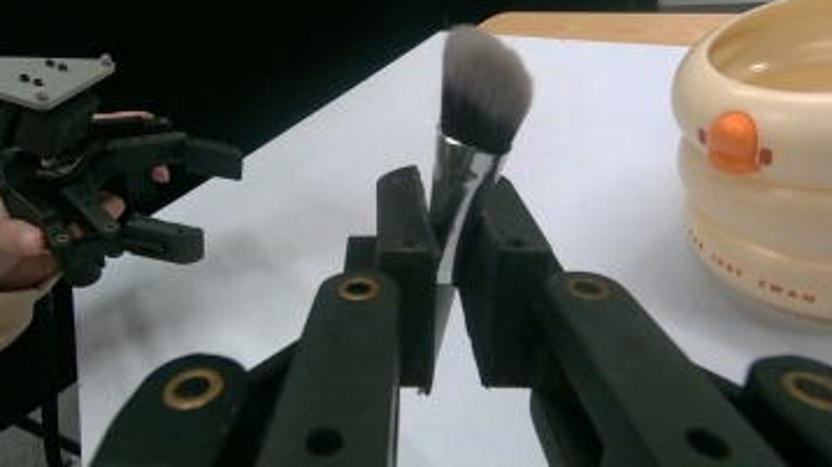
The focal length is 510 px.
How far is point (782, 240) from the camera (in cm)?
17.9
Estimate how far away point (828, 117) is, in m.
0.150
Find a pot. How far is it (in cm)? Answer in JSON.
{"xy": [784, 247], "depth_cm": 18.1}
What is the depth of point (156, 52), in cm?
106.9
